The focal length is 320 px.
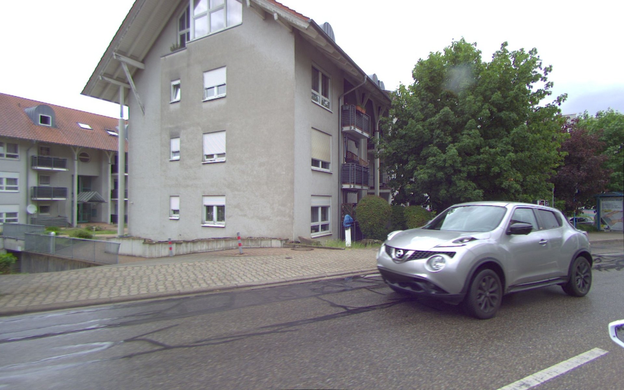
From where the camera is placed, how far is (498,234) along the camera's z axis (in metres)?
4.70

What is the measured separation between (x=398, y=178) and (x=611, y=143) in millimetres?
16677

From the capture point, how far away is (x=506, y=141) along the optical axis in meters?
12.7

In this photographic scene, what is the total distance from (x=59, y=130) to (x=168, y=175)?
24872 millimetres

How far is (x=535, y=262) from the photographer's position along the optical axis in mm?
4983

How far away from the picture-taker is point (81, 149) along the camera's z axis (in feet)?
115

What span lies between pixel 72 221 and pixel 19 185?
215 inches

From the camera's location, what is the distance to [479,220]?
6.60 metres

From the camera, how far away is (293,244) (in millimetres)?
11584

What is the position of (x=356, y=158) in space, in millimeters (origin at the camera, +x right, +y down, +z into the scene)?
(2354, -2122, 18111)

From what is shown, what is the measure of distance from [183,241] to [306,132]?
283 inches

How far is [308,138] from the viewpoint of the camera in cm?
1337

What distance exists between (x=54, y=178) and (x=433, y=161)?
36633 mm

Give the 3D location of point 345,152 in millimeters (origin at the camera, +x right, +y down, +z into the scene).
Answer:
(1805, -2450, 18391)

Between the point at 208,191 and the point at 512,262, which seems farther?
the point at 208,191

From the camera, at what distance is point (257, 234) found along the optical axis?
42.9 ft

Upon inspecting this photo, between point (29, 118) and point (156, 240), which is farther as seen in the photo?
point (29, 118)

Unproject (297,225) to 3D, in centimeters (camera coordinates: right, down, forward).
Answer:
(-68, 106, 1258)

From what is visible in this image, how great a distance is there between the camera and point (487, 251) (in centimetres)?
436

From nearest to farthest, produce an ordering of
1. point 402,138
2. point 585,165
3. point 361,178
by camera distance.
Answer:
1. point 402,138
2. point 361,178
3. point 585,165

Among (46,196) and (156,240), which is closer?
(156,240)

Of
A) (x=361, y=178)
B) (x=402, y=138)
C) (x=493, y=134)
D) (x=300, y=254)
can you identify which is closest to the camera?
(x=300, y=254)

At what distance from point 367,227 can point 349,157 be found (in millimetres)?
5594
